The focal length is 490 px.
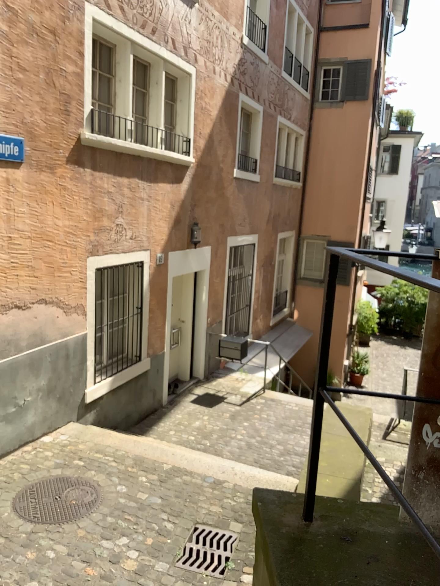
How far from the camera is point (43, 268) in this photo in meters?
4.90

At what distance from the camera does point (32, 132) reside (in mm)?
4535

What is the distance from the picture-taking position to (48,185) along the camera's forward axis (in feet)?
15.8

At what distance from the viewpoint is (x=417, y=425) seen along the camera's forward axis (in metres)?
1.59

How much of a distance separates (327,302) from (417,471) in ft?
2.15

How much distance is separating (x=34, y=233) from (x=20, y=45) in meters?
1.65

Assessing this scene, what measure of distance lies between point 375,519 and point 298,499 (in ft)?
0.86

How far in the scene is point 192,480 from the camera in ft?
14.9

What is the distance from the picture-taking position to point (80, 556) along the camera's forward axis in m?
3.43

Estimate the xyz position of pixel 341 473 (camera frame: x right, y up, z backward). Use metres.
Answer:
(1.00, -1.51, -4.05)

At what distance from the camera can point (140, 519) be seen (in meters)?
3.95

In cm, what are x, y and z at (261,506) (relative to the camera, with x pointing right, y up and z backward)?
(14, -73, -167)

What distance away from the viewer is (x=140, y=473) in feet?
15.2

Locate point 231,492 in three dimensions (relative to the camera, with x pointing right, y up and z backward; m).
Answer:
(0.09, -1.81, -4.40)

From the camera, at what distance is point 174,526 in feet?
12.7
